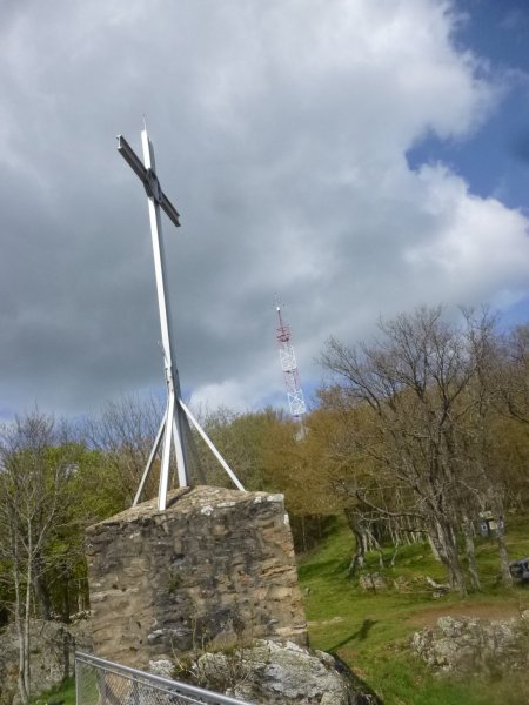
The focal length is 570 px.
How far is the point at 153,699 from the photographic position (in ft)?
14.1

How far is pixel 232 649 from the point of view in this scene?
275 inches

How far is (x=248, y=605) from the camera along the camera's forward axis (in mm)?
7305

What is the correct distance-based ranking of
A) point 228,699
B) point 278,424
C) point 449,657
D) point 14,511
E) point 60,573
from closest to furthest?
point 228,699
point 449,657
point 14,511
point 60,573
point 278,424

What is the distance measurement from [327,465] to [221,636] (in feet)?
52.6

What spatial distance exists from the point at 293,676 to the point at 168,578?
1.96 metres

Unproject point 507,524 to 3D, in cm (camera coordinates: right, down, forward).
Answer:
(1261, 895, 2936)

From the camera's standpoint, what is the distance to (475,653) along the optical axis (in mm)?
9953

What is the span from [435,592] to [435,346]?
786 centimetres

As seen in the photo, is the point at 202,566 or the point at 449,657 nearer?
the point at 202,566

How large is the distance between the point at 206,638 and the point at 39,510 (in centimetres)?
823

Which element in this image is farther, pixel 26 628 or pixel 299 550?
pixel 299 550

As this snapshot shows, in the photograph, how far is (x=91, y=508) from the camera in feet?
63.1

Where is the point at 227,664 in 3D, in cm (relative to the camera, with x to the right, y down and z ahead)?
(-45, 377, 682)

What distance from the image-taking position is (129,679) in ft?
15.4

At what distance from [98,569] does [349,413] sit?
16.4 meters

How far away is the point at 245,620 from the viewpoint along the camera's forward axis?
7246 millimetres

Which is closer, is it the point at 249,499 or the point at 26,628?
the point at 249,499

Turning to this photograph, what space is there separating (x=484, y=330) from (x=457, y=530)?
28.4 ft

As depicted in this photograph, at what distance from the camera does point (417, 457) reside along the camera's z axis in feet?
60.5

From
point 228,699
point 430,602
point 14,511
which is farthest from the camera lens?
point 430,602

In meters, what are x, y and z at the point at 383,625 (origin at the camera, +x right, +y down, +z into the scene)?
(2.85, 6.53, 13.50)

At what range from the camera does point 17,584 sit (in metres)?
12.3
